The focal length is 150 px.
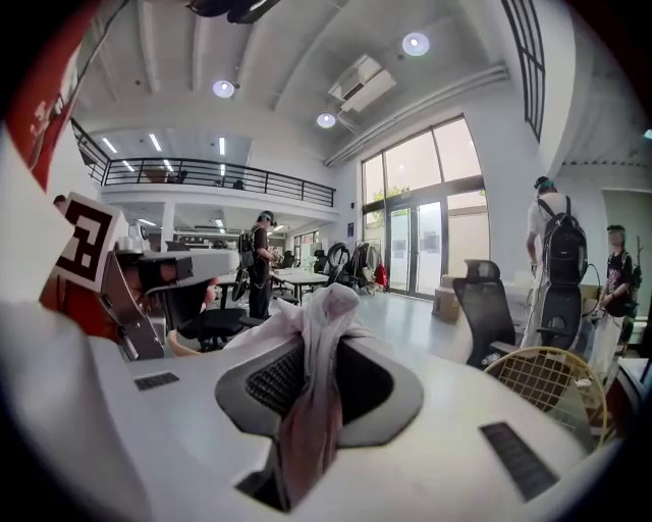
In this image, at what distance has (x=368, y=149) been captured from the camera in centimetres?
420.3

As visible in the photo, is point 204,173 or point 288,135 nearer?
point 204,173

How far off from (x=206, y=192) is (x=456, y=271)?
6454 millimetres

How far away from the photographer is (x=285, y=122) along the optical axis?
4452 millimetres

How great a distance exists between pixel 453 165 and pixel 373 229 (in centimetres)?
283.3

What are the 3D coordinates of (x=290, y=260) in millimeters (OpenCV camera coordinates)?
(-957, 53, 4122)

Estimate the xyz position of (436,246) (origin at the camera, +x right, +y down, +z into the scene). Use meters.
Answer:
(2.605, -0.291, 3.164)

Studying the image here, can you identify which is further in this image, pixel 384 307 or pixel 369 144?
pixel 369 144

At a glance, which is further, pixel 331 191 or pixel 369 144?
pixel 331 191

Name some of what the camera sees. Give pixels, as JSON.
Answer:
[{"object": "backpack", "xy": [553, 250]}]

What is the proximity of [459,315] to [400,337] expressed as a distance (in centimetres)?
140.2

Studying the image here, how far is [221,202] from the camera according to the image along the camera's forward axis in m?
3.615

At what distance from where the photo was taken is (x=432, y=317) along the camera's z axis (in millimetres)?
2428

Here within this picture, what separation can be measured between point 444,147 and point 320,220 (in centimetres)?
461.0

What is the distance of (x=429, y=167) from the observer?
306.5cm

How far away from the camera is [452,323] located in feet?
6.822

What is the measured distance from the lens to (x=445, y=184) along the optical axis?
2.789m

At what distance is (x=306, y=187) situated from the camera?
5116 mm
